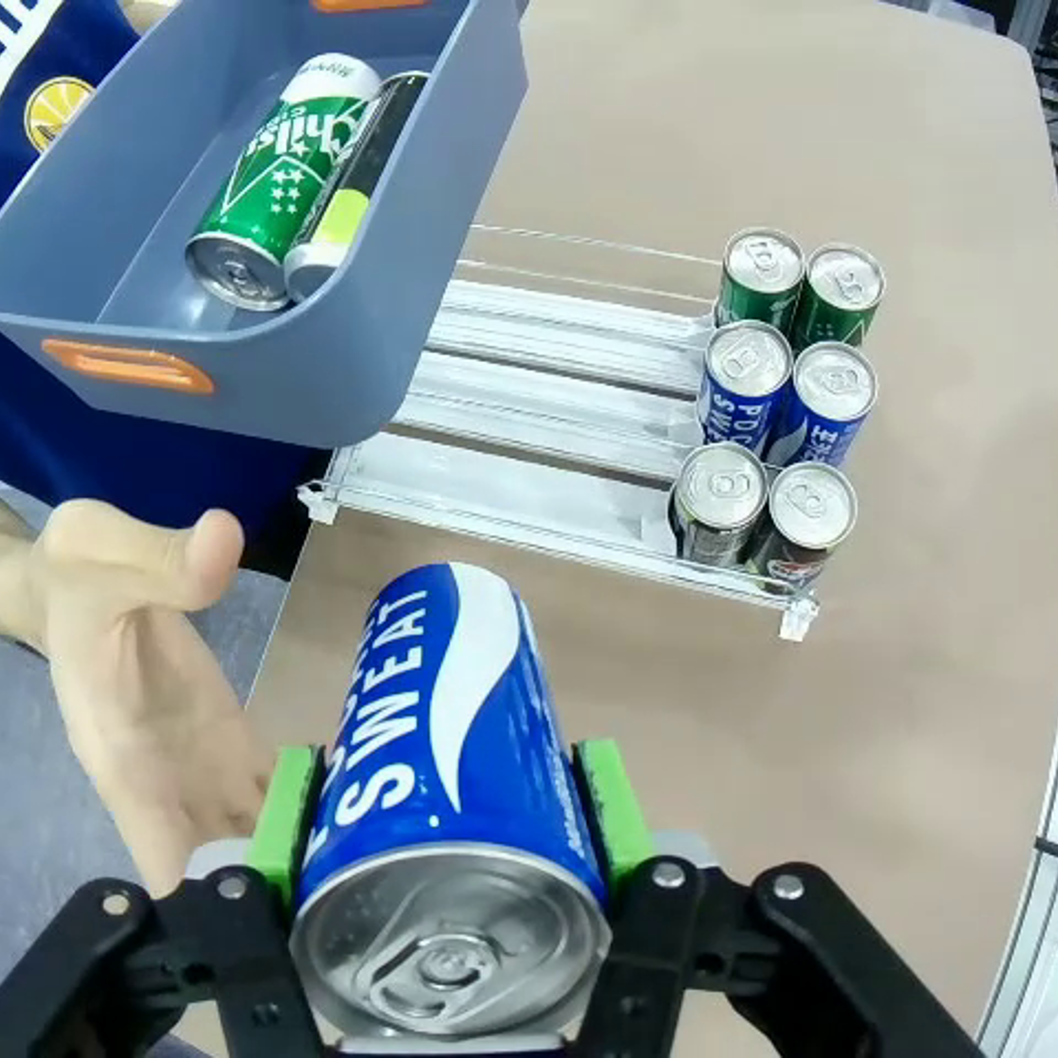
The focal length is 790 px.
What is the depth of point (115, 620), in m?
0.254
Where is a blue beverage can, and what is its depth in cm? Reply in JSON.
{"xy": [452, 887], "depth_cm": 9.9}
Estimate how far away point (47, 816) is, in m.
1.547
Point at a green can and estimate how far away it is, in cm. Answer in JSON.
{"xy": [843, 287], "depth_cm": 43.3}
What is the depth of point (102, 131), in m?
0.342
